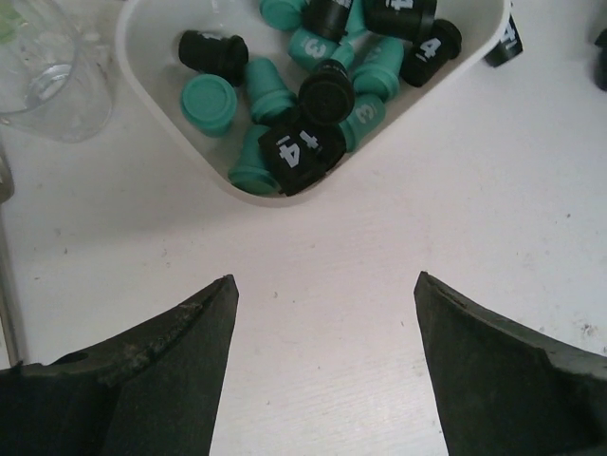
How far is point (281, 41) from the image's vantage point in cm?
28.7

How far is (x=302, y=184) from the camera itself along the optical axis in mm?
232

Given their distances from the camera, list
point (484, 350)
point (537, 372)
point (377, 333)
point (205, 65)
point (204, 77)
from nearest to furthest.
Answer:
point (537, 372) → point (484, 350) → point (204, 77) → point (205, 65) → point (377, 333)

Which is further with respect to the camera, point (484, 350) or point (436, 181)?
point (436, 181)

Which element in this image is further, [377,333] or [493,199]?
[493,199]

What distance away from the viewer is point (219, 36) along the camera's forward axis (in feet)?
0.831

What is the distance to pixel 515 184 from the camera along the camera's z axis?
309mm

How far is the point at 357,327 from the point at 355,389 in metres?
0.046

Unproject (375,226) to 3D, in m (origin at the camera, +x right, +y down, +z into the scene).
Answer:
(0.055, -0.002, 0.289)

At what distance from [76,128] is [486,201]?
30.9 cm

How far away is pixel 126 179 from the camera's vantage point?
26.6 centimetres

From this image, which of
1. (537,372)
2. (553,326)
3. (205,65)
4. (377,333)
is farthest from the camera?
(553,326)

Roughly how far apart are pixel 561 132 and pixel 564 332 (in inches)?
6.69

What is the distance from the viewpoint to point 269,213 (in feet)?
0.914

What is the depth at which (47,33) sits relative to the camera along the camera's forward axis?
0.872 ft

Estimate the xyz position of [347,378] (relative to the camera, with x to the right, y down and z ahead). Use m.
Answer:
(0.032, 0.111, 0.277)

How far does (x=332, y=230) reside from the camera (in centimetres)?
28.4

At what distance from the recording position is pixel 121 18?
21.0 cm

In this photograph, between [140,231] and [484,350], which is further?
[140,231]

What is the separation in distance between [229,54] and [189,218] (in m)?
0.117

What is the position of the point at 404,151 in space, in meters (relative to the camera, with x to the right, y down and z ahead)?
(0.080, -0.063, 0.297)

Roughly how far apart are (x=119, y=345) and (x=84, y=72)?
197mm

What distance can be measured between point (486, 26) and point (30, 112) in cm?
29.3
